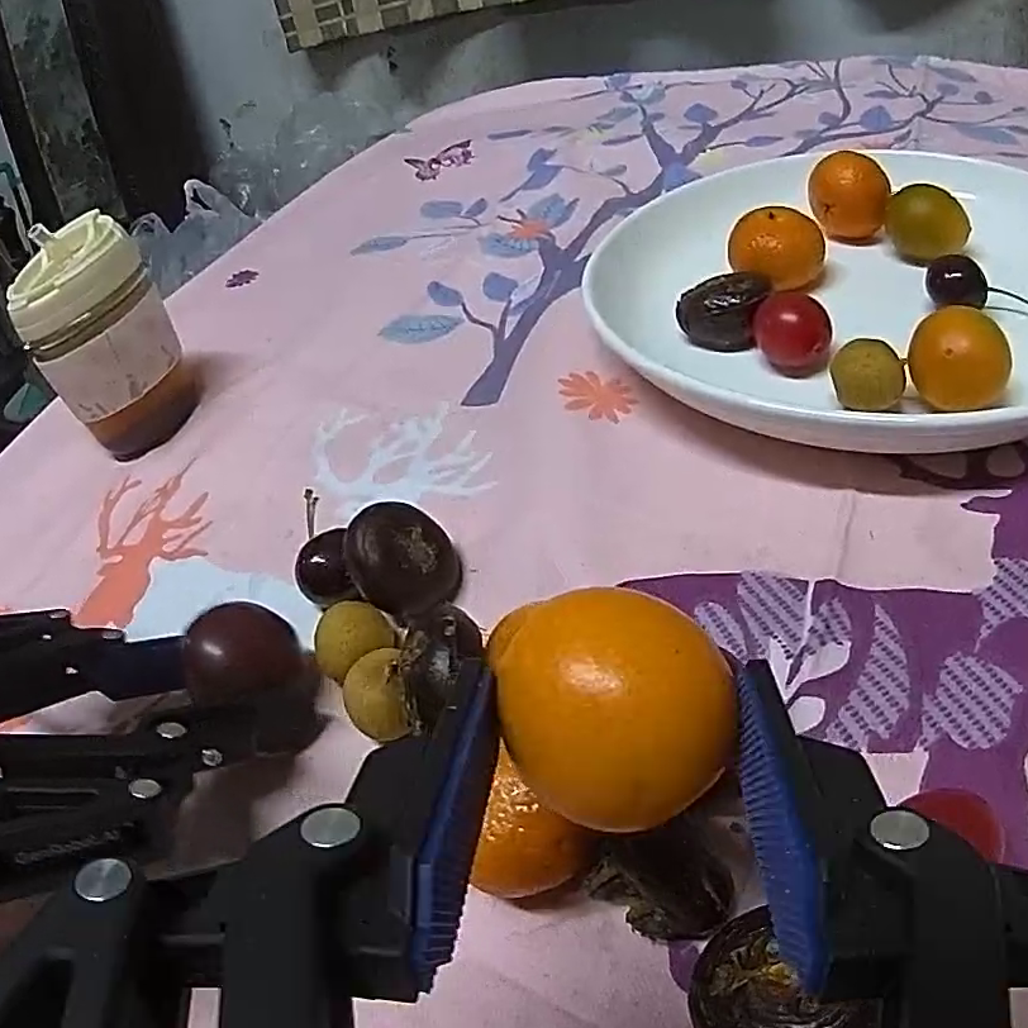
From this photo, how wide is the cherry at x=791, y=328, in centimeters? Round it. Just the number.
3
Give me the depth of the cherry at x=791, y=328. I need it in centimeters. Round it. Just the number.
28
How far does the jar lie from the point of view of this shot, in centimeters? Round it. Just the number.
32
